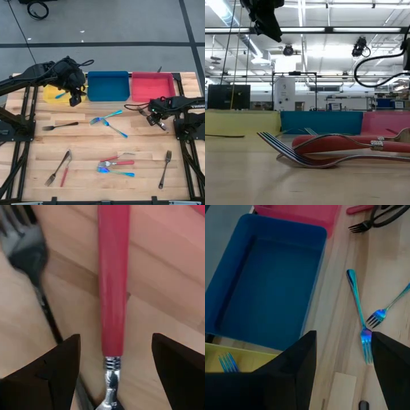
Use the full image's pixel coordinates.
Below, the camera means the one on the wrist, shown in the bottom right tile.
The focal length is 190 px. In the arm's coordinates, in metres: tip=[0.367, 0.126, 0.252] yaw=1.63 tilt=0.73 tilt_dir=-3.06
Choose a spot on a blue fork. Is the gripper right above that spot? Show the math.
Blue fork: pixel (229, 361)
Where the gripper would land: (341, 370)
Gap right in the picture ≈ -0.212 m
Gap up in the picture ≈ 0.014 m
Picture right, in the arm's axes = (cos(yaw), sin(yaw)) = (cos(1.63), sin(1.63)) = (-0.059, 0.998)
Picture up, in the arm's axes = (-sin(yaw), cos(yaw)) = (-0.998, -0.059)
Move = gap right × picture right + gap up × picture up = -0.212 × (-0.059, 0.998) + 0.014 × (-0.998, -0.059) = (-0.001, -0.212) m
Goal = tip + move = (0.367, 0.126) + (-0.001, -0.212) = (0.366, -0.086) m
Distance to move = √((-0.001)² + (-0.212)²) = 0.212 m
Lined up (within 0.02 m)? 0.212 ≥ 0.02, so no
